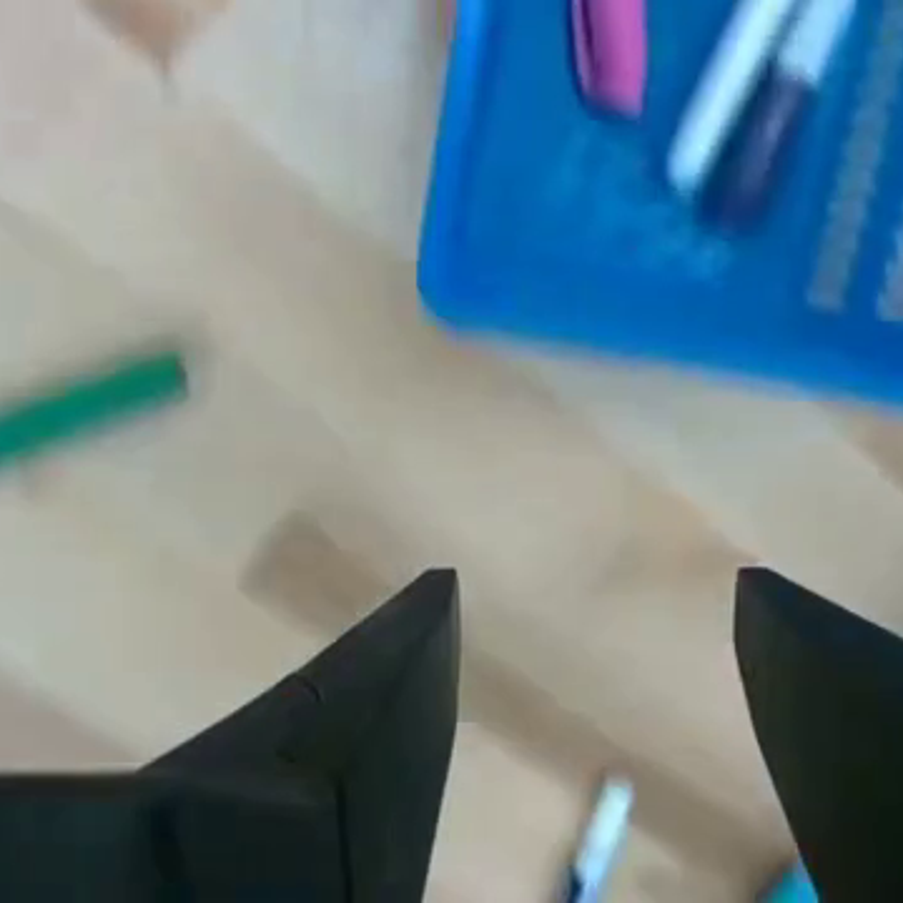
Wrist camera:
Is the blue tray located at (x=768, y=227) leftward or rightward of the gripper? Right
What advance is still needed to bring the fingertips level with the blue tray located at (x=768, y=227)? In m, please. 0.115m
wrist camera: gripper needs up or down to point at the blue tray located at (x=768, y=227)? Up
